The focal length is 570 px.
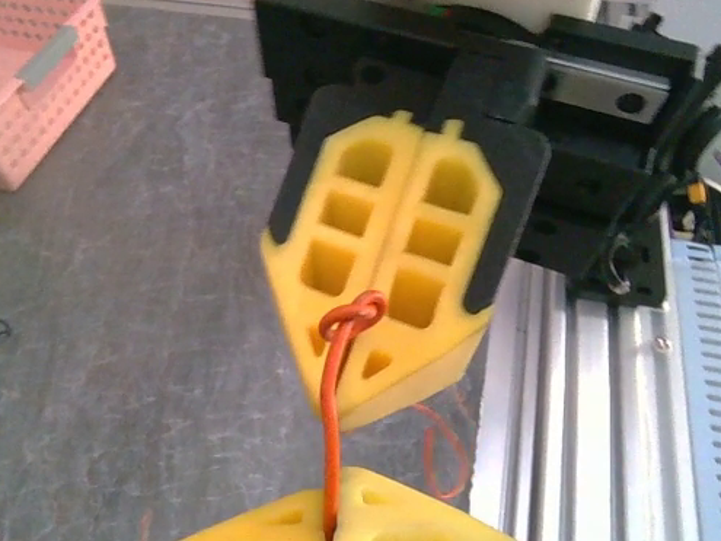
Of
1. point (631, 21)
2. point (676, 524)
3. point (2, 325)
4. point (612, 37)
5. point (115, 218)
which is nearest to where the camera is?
point (612, 37)

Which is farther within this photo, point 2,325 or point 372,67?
point 2,325

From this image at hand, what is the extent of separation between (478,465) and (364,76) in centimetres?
29.0

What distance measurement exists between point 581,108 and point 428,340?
0.238 ft

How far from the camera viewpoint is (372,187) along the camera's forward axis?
0.397ft

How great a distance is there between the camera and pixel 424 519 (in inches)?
2.91

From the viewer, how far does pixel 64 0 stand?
0.551 meters

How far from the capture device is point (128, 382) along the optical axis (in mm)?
388

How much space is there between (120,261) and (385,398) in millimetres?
389

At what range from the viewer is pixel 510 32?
0.139 metres

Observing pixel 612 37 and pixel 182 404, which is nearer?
pixel 612 37

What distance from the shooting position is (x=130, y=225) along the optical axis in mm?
473

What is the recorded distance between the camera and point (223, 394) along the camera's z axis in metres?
0.386

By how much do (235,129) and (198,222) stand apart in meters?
0.118

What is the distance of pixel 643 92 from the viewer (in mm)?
132

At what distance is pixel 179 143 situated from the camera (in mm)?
533

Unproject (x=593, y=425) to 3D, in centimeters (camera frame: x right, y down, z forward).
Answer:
(15.1, 10.0, 37.7)

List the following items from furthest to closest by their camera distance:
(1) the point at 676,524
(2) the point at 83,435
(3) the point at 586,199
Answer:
(2) the point at 83,435, (1) the point at 676,524, (3) the point at 586,199

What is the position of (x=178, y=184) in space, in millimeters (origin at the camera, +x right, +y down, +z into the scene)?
(-162, -76, 502)

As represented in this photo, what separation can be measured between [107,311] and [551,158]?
1.213ft

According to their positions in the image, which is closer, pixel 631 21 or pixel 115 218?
pixel 115 218

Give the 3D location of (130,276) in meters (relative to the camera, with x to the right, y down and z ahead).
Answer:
(-0.182, 0.005, 0.442)

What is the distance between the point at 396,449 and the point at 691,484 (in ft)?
0.588
